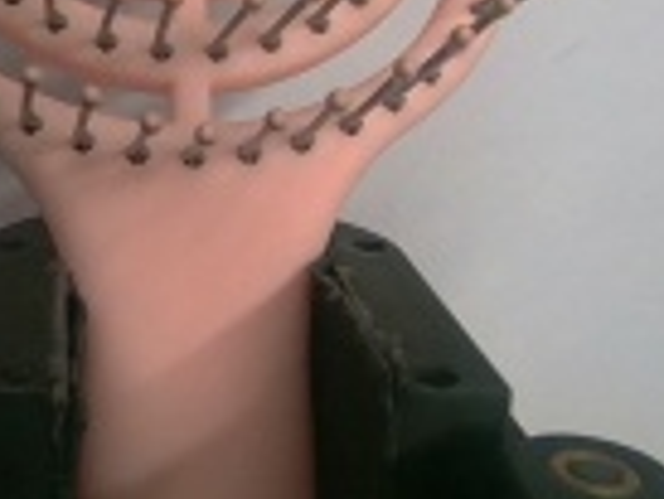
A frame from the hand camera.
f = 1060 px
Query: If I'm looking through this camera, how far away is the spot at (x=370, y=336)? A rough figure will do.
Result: Somewhere near 84 mm.
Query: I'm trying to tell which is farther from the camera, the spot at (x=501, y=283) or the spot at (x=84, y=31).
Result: the spot at (x=501, y=283)
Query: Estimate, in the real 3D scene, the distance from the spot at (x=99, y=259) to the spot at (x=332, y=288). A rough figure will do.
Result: About 20 mm apart.
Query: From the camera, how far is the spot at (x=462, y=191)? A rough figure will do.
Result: About 159 mm.
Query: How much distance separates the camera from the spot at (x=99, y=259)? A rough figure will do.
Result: Depth: 90 mm.
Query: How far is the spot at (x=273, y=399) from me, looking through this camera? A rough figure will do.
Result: The depth is 93 mm.
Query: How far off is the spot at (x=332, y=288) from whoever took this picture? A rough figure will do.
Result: Somewhere near 92 mm.
